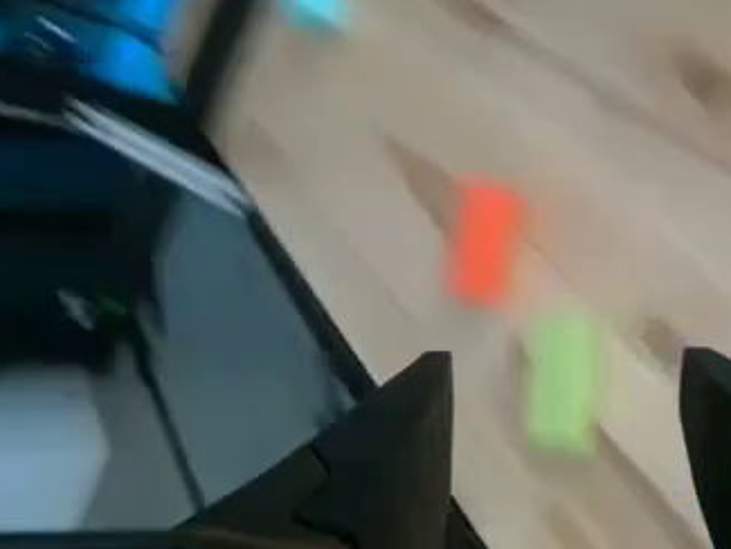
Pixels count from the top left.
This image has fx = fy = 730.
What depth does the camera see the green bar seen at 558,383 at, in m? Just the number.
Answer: 0.338
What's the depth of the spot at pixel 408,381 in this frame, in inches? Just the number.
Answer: 3.7
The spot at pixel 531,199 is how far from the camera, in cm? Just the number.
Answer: 38.0
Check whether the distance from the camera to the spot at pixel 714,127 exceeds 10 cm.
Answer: Yes
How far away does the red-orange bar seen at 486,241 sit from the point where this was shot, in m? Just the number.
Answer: 0.383
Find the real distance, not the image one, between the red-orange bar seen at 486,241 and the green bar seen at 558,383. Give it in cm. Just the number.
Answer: 8.7
